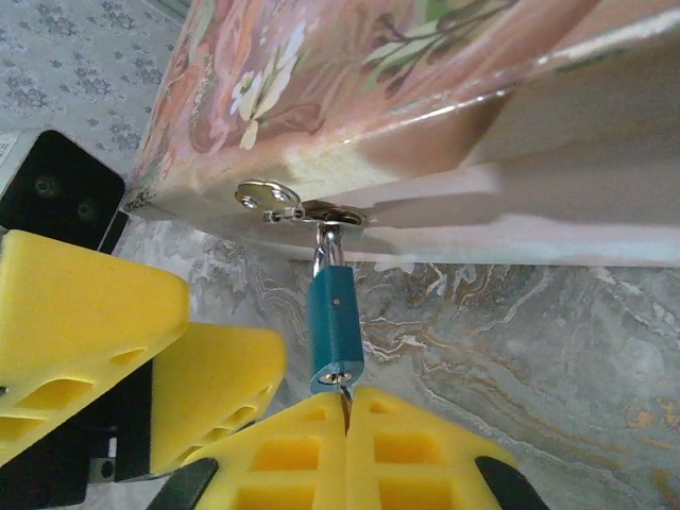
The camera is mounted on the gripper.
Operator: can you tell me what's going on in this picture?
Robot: a yellow robot gripper is holding a key at a teal padlock that hangs from the metal hasp of a floral-patterned box on a grey marbled surface.
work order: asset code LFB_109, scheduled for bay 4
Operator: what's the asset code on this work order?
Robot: the asset code is LFB_109.
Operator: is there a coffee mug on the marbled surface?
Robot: no, there's no mug
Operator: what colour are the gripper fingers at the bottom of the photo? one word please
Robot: yellow
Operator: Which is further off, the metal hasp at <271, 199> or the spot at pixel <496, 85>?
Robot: metal hasp at <271, 199>
